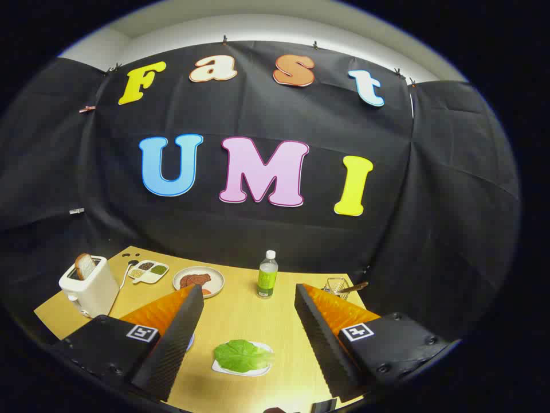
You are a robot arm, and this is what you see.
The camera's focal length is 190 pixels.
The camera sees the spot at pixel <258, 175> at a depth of 0.761 metres.
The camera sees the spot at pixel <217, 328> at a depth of 0.415 metres.
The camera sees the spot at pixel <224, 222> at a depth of 0.806 metres.
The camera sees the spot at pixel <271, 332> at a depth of 0.424 metres.
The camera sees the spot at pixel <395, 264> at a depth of 0.783 metres.
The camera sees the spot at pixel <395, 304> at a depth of 0.694 metres.
